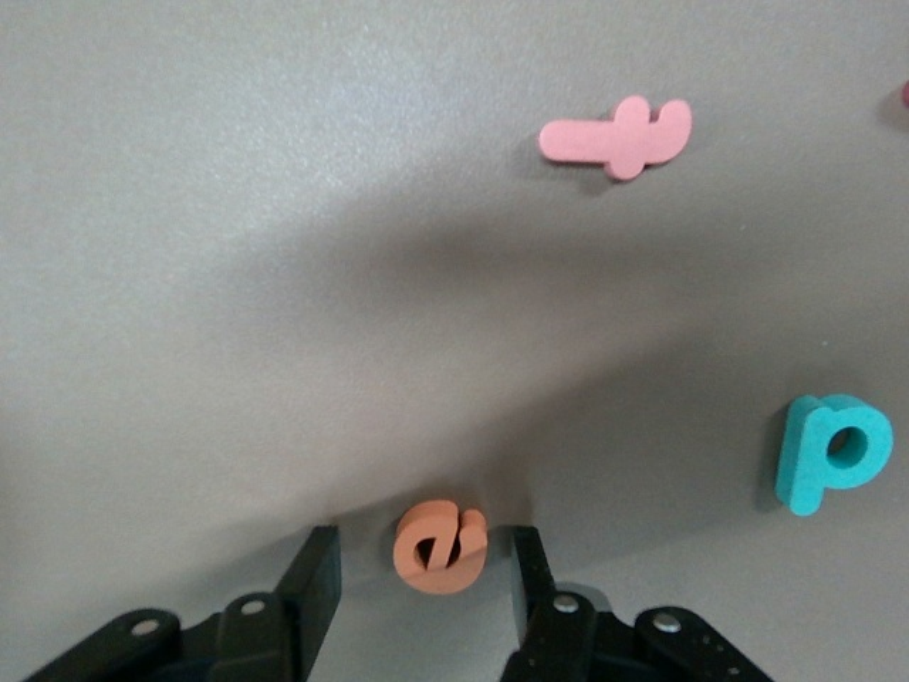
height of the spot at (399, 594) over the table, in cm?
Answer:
0.0 cm
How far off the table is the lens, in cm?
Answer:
13.6 cm
